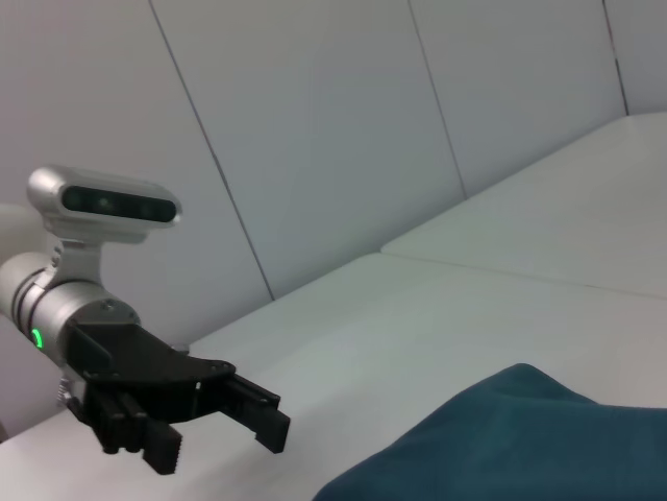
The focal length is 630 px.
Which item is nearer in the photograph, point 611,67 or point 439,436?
point 439,436

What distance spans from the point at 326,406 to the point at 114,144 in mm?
481

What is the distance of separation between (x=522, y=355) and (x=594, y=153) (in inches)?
24.18

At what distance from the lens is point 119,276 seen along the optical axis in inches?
34.26

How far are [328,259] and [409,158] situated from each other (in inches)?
8.45

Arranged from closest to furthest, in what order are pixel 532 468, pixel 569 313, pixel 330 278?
pixel 532 468 → pixel 569 313 → pixel 330 278

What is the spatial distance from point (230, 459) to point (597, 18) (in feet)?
3.298

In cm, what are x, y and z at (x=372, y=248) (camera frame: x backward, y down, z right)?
(-103.5, -0.7, 5.5)

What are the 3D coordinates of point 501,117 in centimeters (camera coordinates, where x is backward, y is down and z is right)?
(-110.2, -23.6, 28.3)

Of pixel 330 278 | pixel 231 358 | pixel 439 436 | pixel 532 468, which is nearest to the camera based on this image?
pixel 532 468

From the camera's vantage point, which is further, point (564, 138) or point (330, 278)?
point (564, 138)

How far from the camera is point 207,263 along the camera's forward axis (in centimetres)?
92.5

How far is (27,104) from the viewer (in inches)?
30.96

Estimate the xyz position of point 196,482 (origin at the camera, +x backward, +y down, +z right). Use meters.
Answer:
(-0.537, 0.193, -0.120)

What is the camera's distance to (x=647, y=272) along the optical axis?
59.2 centimetres

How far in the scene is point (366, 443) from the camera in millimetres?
497

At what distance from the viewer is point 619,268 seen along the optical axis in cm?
62.2

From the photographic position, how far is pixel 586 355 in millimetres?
502

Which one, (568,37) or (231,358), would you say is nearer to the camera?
(231,358)

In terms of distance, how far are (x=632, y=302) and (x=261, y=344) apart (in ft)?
1.403

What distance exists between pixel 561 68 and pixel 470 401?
83.1 cm

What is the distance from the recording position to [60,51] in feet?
2.606

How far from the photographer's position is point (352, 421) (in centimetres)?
53.5
